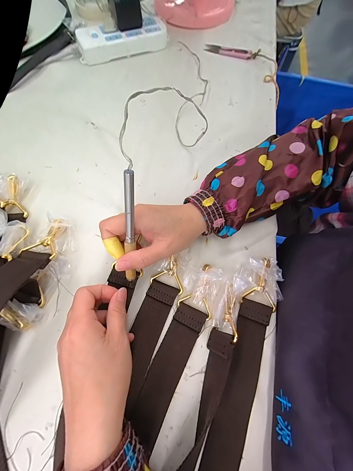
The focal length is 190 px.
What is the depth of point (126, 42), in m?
0.389
